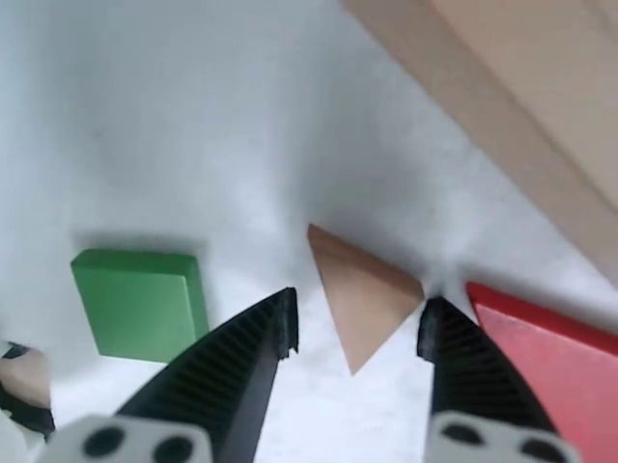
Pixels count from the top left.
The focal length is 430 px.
> Compare the spot at pixel (184, 118) with the spot at pixel (96, 373): which one is closer to the camera?
Of the spot at pixel (184, 118) and the spot at pixel (96, 373), the shallower in depth is the spot at pixel (184, 118).
> Guess how far the spot at pixel (329, 104) is from the lens.
In camera coordinates, the spot at pixel (329, 104) has a depth of 9.7 cm.
> How far away from the viewer does the spot at pixel (31, 36) sit?
The spot at pixel (31, 36) lies at roughly 9.9 cm from the camera.
> Does the camera see the spot at pixel (45, 339) from a shorter distance than the spot at pixel (39, 177)?
No
> The spot at pixel (170, 201) closer than 6 cm to the lens?
No
> If I drew a straight line from the spot at pixel (39, 177) to the spot at pixel (184, 118), how long would it be?
The spot at pixel (39, 177) and the spot at pixel (184, 118) are 4.7 cm apart.
> How far is the spot at pixel (31, 36) away from the spot at pixel (329, 104)?
The vector from the spot at pixel (31, 36) to the spot at pixel (329, 104) has a length of 7.0 cm.
